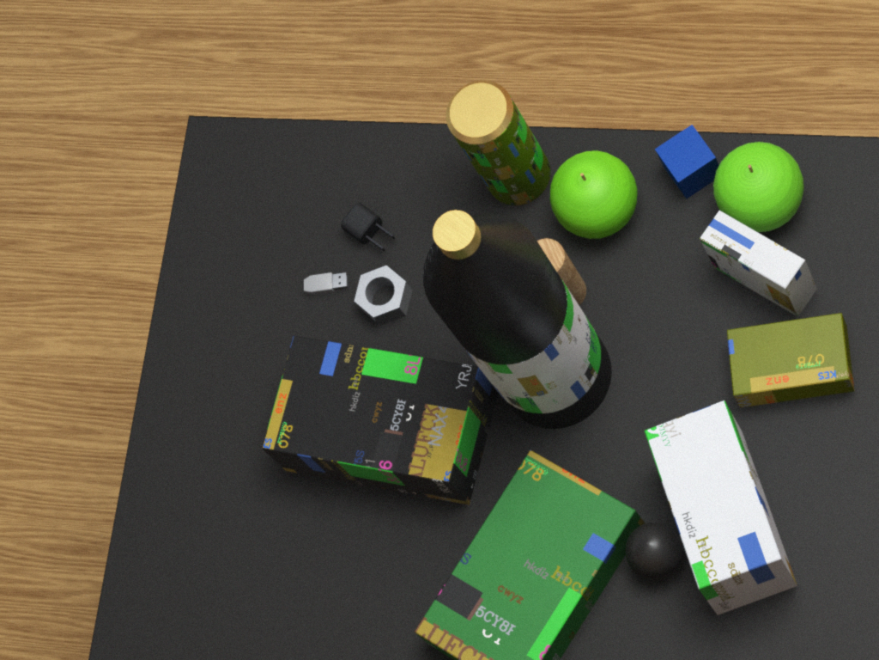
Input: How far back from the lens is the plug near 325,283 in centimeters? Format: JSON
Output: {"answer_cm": 233}
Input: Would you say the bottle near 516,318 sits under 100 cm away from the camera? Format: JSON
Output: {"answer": false}
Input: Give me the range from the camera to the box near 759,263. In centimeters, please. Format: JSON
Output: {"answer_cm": 218}
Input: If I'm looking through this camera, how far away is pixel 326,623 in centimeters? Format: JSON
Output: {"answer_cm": 224}
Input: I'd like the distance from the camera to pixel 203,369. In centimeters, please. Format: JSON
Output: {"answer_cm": 235}
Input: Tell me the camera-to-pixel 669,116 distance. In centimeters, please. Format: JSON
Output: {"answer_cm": 306}
